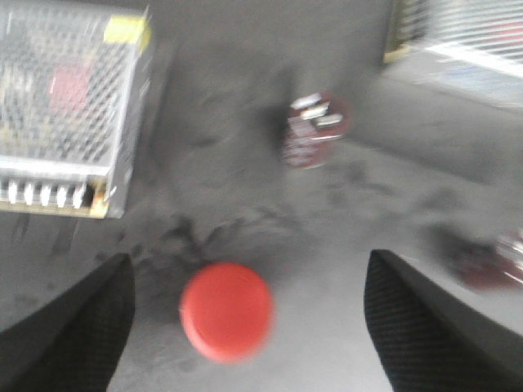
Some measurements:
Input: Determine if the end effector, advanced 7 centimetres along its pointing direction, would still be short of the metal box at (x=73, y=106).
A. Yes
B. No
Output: A
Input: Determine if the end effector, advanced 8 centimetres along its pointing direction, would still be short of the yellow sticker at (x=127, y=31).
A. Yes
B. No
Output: A
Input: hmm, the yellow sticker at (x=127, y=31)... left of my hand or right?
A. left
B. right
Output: A
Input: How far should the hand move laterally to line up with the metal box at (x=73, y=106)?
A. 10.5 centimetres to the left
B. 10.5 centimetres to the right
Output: A
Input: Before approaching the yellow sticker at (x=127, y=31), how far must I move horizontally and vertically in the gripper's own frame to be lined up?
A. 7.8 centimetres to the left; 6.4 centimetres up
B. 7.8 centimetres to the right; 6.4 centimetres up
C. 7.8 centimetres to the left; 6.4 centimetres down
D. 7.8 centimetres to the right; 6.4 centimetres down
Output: A
